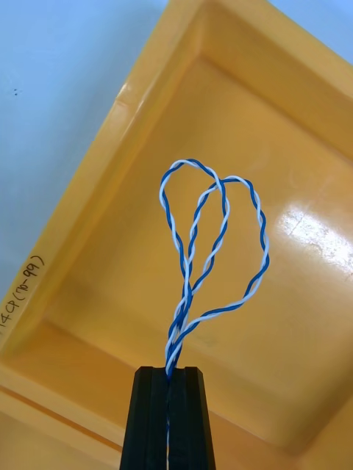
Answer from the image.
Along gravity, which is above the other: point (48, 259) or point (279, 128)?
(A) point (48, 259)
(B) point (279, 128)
A
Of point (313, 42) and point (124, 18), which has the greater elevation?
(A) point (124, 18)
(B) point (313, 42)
B
